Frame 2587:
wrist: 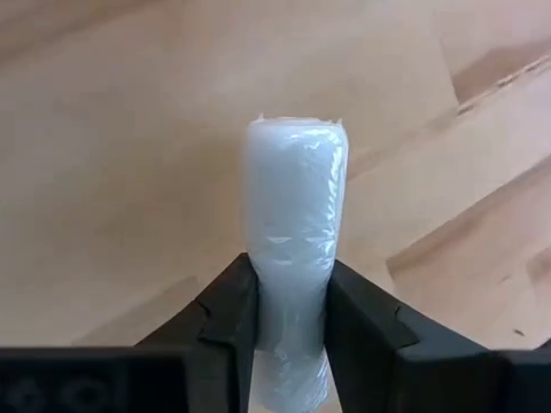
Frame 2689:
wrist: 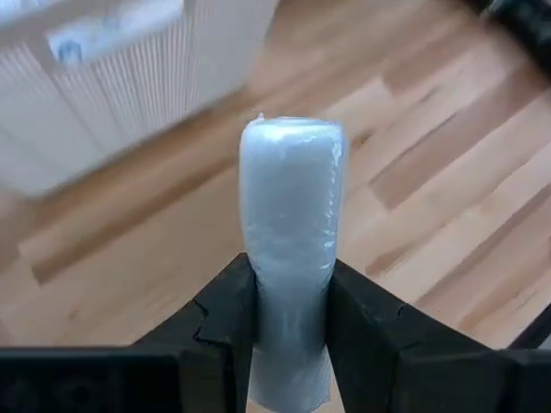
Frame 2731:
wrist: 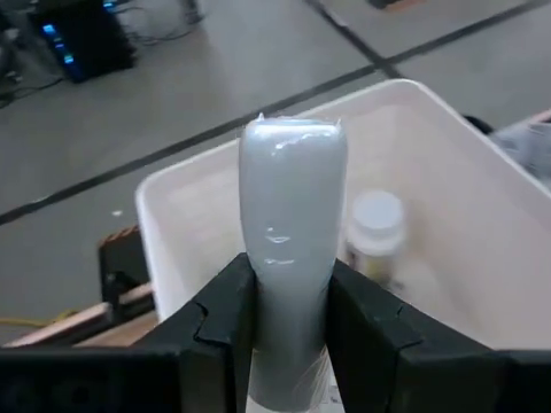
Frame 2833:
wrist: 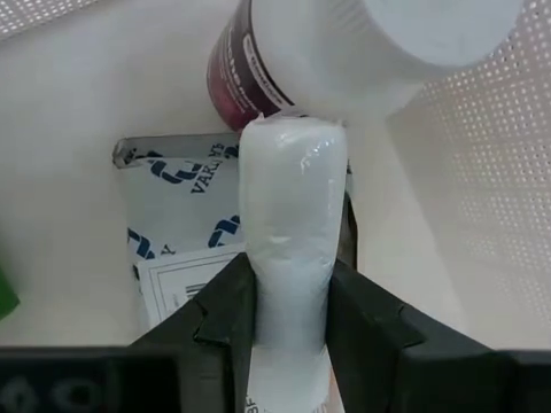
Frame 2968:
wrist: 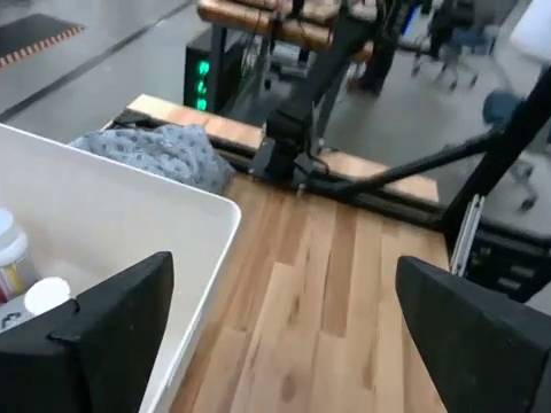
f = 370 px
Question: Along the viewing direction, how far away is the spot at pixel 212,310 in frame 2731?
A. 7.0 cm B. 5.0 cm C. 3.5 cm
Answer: A.

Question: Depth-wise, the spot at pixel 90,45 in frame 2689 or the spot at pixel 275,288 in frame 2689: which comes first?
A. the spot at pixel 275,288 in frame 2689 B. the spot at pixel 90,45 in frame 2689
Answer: A.

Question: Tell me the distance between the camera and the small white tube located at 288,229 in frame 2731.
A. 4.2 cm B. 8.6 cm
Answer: B.

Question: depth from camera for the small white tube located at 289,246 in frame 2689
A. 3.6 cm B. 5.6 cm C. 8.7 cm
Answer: C.

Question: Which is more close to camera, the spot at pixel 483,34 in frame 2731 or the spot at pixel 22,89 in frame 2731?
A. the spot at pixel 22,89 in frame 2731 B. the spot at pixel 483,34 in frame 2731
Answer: B.

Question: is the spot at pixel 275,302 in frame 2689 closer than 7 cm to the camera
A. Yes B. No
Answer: B.

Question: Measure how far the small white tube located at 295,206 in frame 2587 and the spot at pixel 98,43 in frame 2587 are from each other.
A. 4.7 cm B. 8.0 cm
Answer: B.

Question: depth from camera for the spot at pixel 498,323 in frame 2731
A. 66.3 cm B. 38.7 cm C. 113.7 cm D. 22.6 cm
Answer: B.

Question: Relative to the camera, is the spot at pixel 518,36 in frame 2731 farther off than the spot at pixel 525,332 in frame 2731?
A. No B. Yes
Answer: B.

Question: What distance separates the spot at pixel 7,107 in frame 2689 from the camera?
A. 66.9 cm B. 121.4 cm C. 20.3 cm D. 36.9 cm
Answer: C.

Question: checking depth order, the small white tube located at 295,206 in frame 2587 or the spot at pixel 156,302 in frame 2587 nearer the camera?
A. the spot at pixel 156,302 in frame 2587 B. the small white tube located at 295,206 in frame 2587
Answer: B.

